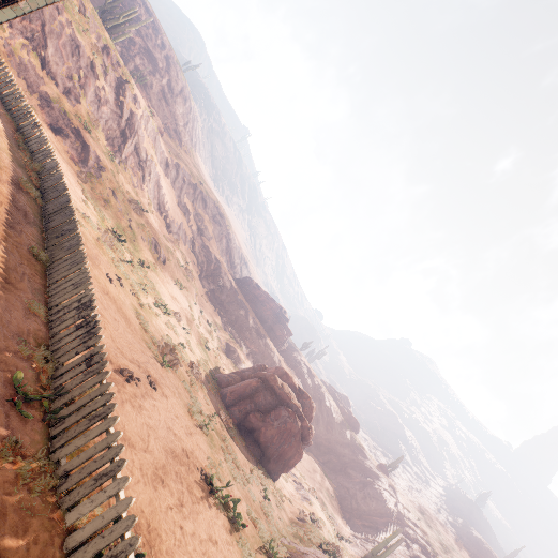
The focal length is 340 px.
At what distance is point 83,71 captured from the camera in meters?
28.4

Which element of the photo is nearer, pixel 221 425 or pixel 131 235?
pixel 221 425

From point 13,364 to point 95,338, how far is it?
1264mm

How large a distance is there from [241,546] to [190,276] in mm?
28603

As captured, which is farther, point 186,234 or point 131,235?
point 186,234

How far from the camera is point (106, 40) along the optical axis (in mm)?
34437

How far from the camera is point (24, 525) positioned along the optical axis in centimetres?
361

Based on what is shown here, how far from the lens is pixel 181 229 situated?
43446 mm

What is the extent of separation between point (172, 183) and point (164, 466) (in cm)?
4383

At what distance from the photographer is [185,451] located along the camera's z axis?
916cm

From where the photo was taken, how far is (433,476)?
74.3 metres

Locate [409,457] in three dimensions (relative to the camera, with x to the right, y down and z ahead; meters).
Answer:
(29.38, 40.39, 73.15)

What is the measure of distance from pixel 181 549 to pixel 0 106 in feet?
58.1

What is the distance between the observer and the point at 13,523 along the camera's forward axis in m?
3.54

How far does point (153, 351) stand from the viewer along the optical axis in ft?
42.3

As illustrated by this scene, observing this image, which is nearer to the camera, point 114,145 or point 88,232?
point 88,232

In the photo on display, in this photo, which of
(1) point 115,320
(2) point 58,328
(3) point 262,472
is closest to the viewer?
(2) point 58,328

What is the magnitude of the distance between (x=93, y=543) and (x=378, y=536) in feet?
149

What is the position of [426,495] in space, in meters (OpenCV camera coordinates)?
(29.23, 42.93, 63.68)

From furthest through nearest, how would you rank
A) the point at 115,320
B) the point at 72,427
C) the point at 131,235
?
1. the point at 131,235
2. the point at 115,320
3. the point at 72,427

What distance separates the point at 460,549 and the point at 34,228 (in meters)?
71.8

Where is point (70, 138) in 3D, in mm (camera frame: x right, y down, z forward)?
(-13614, -9039, 23723)

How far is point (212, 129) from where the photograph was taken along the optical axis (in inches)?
3209
